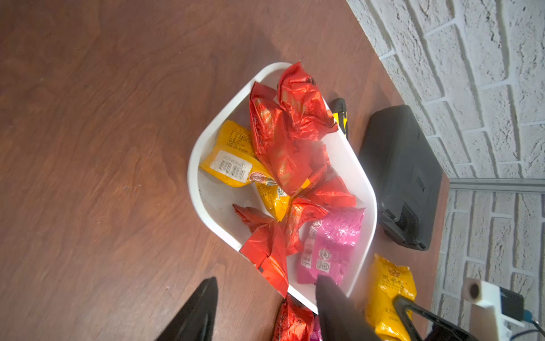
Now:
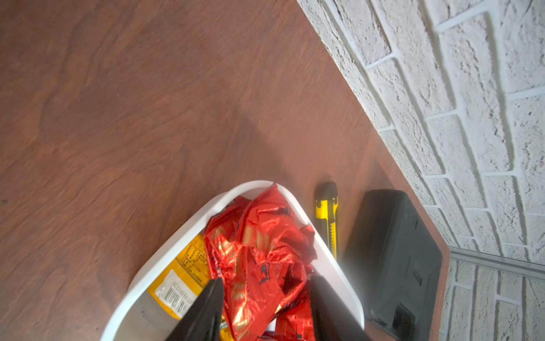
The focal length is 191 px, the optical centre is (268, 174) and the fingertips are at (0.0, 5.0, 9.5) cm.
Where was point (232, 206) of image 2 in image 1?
[266, 84]
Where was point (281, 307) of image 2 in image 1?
[310, 184]
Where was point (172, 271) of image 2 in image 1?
[221, 150]
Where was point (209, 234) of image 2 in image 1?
[254, 101]
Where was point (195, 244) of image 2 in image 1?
[235, 130]
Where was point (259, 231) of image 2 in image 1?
[292, 97]
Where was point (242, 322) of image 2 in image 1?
[285, 174]
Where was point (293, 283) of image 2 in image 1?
[317, 166]
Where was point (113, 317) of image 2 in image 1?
[191, 158]
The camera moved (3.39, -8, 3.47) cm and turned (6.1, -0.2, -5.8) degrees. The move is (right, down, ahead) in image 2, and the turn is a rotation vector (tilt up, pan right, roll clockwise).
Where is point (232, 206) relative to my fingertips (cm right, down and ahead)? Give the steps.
Same point in image 1: (266, 84)
Lens distortion: small, but non-square pixels can throw off triangulation
Depth ≈ 14.4 cm
Right of the camera = (x − centre x) × depth / focal length = (232 − 268) × 14.4 / 191 = -2.7 cm
Down from the camera = (y − centre y) × depth / focal length = (206 − 174) × 14.4 / 191 = 2.4 cm
Offset = (right, down, depth) − fingertips = (-2.7, 2.4, 14.4) − (0.0, 5.0, 9.5) = (-2.7, -2.6, 4.9) cm
Between the fingers? no
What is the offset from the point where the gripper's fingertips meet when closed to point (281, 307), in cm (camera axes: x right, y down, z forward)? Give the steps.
Same point in image 1: (310, 184)
Lens distortion: small
With the camera's turn undone = (310, 184) rotated by (-6.1, 0.2, 5.8) degrees = (309, 209)
Disparity in y = 209 − 307 = -98 px
Pixels from centre = 209 − 174 = 35 px
Depth = (focal length × move down − pixels from centre × move ahead) / disparity = (191 × (-8) − 35 × 3.47) / (-98) = (-1528 − 121.45) / (-98) = -1649.45 / (-98) = 16.8 cm
Right of the camera ≈ 1.1 cm
Down from the camera ≈ 11.0 cm
Offset = (right, down, depth) − fingertips = (1.1, 11.0, 16.8) − (0.0, 5.0, 9.5) = (1.1, 6.0, 7.3) cm
Between the fingers? no
